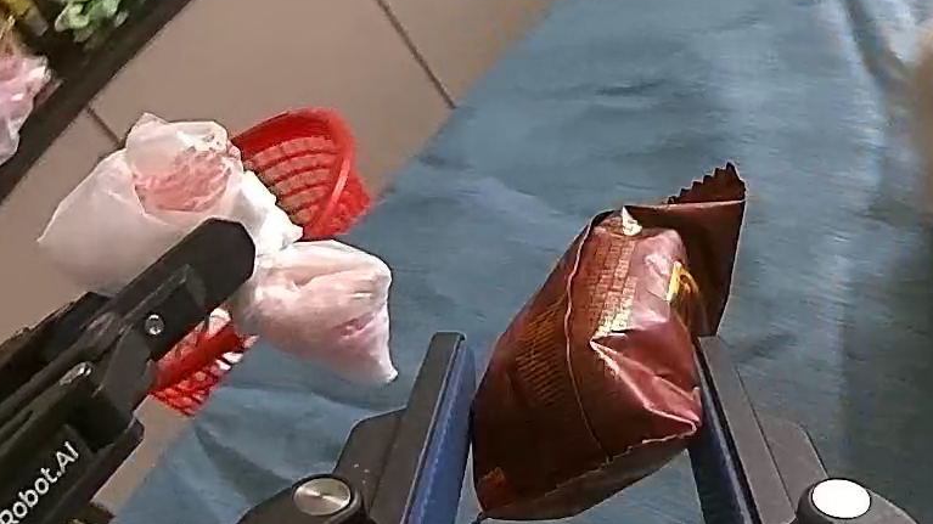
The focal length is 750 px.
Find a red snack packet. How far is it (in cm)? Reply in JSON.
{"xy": [586, 398], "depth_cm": 10.0}
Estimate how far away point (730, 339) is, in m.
0.21
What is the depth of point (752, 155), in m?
0.26
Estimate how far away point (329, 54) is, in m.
0.95
